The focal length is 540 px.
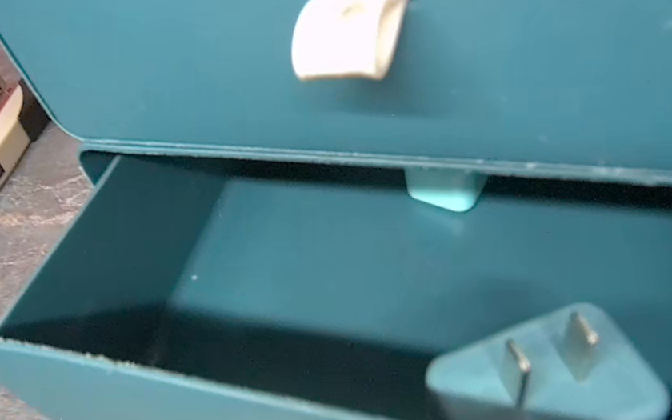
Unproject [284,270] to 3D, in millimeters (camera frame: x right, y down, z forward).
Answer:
(-19, 20, 187)

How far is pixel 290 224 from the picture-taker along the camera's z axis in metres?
0.197

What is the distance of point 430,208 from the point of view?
0.188 metres

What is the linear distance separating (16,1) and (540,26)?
0.351 feet

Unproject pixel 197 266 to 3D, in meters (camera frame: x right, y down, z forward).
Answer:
(-0.052, 0.020, 0.194)

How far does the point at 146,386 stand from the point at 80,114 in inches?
2.76

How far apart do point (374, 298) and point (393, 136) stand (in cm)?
7.3

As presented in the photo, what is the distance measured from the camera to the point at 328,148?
0.122m

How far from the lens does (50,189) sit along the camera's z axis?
0.382 metres

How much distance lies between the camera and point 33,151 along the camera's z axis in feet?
1.375

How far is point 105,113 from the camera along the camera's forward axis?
13.3cm

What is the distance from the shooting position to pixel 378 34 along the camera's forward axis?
80mm

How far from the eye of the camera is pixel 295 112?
0.383 ft

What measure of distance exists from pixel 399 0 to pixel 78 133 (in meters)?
0.098

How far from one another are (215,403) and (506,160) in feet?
0.237

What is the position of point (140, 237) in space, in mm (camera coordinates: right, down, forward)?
(-64, 8, 169)

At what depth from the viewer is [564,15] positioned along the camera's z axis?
0.089m
